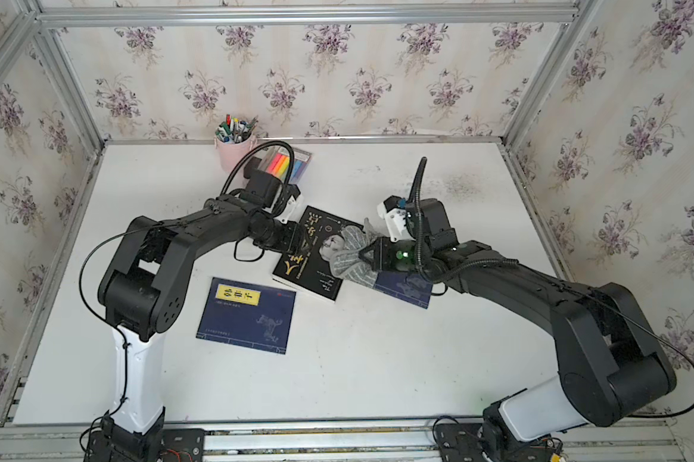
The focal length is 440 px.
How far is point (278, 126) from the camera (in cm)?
125.7
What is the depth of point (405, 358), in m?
0.86
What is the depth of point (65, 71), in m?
1.07
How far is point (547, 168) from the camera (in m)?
1.14
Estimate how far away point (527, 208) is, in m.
1.12
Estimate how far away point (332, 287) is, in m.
0.94
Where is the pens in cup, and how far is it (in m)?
(232, 131), 1.123 m
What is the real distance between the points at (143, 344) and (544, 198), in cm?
107.0
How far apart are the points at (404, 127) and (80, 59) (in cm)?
89.1
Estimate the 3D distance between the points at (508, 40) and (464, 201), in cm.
40.6
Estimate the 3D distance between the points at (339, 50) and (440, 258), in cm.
61.7
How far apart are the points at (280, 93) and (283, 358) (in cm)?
67.3
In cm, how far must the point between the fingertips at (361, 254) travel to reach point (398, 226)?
11.1
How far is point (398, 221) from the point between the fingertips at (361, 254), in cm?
11.5
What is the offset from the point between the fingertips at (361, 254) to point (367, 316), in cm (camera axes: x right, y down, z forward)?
1.2, 13.0, -0.1
